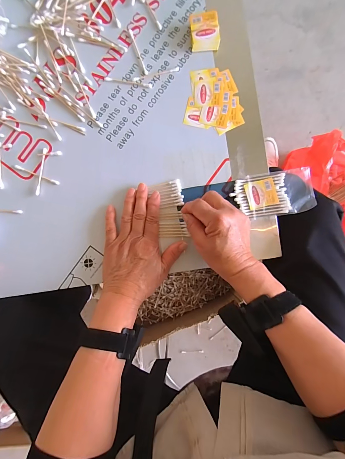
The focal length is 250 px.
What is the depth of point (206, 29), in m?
0.362
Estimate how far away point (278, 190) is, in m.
0.365
